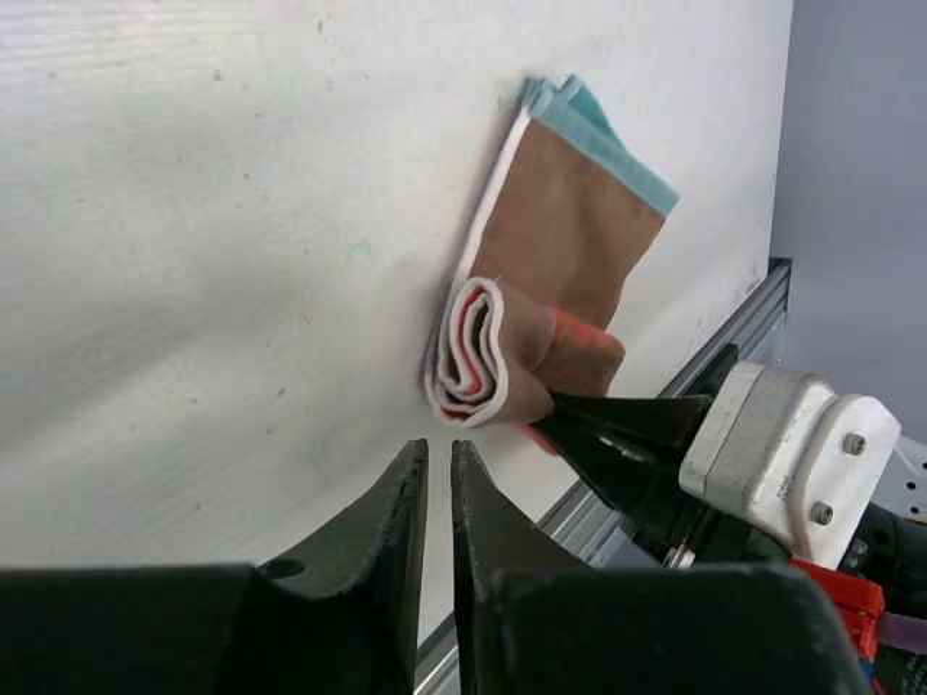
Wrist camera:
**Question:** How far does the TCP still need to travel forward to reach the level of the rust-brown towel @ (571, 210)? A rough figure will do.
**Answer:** 7 inches

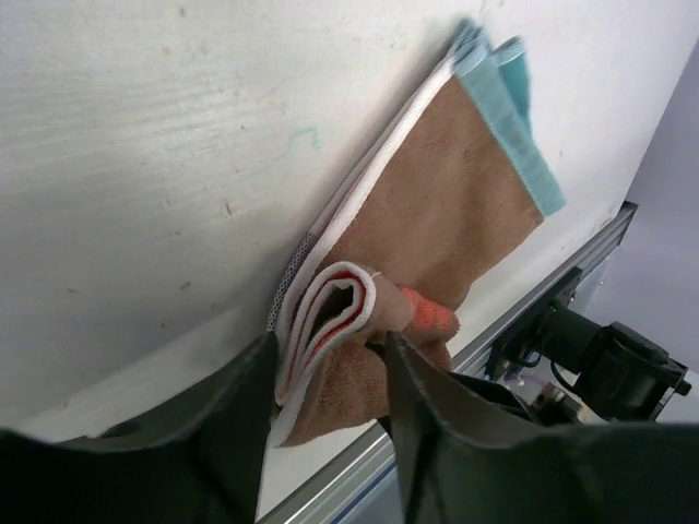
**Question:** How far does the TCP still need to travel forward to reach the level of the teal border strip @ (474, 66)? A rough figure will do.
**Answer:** 4 inches

